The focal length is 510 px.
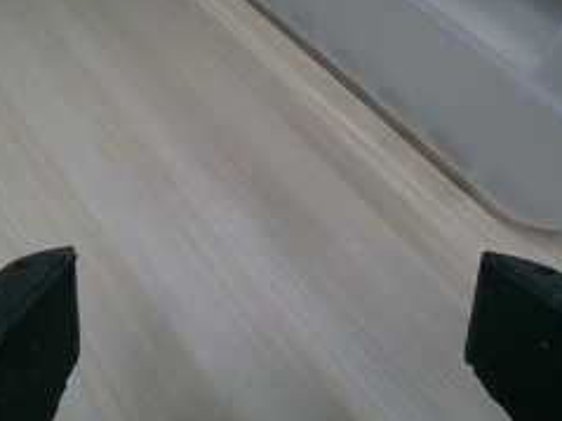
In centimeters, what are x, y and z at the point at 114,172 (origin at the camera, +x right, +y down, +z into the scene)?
(-5.6, -1.3, 16.8)

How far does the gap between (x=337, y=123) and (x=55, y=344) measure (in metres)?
0.135

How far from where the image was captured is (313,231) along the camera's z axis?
0.538 ft

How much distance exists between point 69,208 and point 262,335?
2.92 inches

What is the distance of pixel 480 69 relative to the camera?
0.142 m

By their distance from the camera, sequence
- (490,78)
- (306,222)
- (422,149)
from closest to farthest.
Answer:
(490,78) < (306,222) < (422,149)

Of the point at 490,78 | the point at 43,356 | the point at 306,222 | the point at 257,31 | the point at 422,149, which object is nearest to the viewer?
the point at 43,356

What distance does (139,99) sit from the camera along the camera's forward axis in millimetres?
188

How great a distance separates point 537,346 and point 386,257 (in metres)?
0.085

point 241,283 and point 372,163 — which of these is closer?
point 241,283

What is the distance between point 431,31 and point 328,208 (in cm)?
5.9

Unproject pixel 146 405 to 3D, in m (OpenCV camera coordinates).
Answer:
(-0.035, 0.051, 0.128)

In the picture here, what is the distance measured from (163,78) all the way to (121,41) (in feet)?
0.093

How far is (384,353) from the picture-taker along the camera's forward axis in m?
0.144

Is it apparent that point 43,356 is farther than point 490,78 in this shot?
No

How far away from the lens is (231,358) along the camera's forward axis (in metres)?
0.138

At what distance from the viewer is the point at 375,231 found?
166mm

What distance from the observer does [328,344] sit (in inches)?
5.65

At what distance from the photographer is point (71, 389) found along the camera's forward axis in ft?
0.419

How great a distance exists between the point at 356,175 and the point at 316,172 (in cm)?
1.4

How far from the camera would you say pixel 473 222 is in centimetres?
17.3

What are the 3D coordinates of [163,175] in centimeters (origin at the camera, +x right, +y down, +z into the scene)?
(-4.0, -1.2, 17.0)

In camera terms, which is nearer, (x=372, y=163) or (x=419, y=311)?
(x=419, y=311)
